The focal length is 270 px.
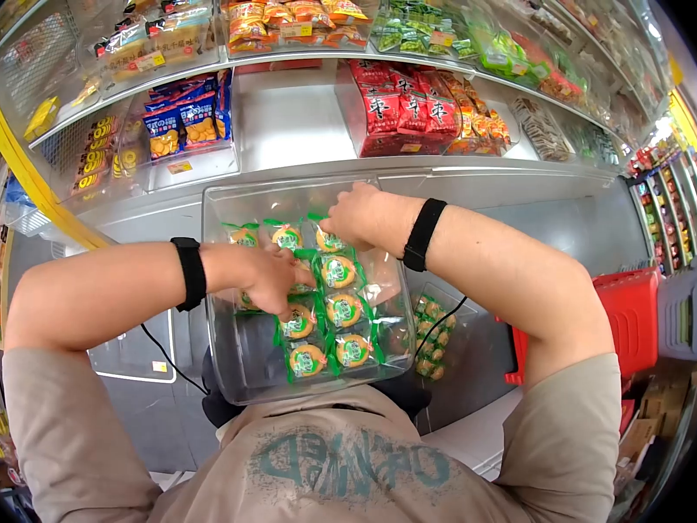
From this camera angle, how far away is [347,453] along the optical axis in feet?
0.821

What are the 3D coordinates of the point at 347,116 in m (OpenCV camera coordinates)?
(0.003, -0.368, 0.610)

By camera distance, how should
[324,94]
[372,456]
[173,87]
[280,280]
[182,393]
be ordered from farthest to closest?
[182,393] > [324,94] > [173,87] > [280,280] > [372,456]

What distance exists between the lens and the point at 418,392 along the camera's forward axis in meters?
0.479

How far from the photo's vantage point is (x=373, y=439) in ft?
0.832

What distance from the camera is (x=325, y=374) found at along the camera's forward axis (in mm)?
409

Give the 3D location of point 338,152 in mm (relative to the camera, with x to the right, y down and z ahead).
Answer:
(-20, -256, 597)

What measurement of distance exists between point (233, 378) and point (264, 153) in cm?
47.7

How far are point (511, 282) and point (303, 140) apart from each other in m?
0.561

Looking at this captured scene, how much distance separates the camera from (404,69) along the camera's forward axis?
54.8 centimetres

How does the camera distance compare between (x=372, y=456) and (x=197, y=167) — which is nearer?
(x=372, y=456)

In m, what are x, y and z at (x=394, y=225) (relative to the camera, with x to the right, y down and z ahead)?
(0.045, -0.034, 0.255)

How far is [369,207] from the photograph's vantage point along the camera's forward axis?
0.893ft

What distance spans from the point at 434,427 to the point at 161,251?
111.7 cm

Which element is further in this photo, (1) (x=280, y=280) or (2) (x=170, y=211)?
(2) (x=170, y=211)

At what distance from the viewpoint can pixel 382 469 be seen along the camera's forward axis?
19.8 centimetres

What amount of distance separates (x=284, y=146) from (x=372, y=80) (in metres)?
0.258

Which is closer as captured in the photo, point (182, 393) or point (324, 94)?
point (324, 94)

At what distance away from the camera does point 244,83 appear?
600mm

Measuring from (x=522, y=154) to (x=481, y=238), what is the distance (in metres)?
0.880

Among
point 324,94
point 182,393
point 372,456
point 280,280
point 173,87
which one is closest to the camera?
point 372,456

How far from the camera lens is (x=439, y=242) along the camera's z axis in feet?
0.742

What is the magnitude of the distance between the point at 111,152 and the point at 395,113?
2.214ft
